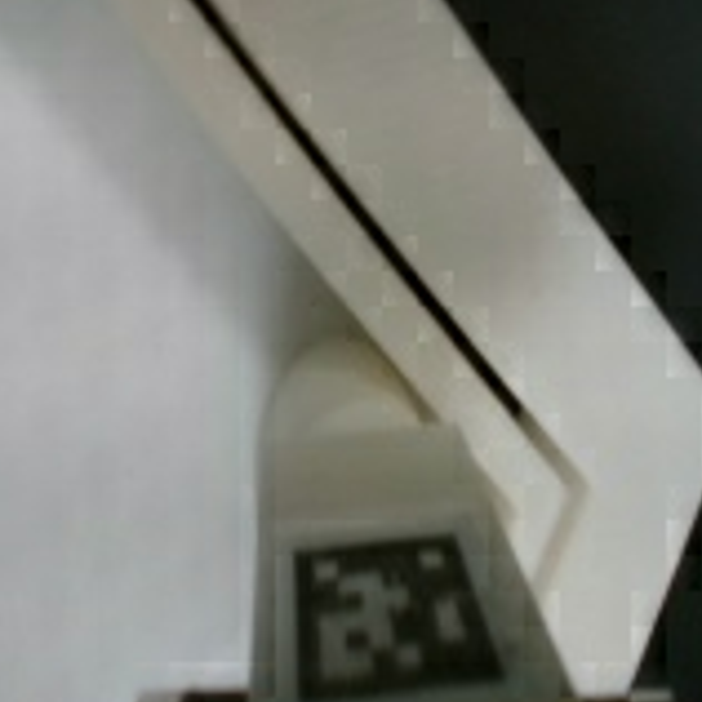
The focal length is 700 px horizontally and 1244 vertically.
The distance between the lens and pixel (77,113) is 119mm.
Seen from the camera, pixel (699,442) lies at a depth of 122mm.
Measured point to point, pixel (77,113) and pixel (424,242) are 60mm apart.
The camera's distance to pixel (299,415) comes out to 111mm.
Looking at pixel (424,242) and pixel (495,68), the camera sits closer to pixel (424,242).
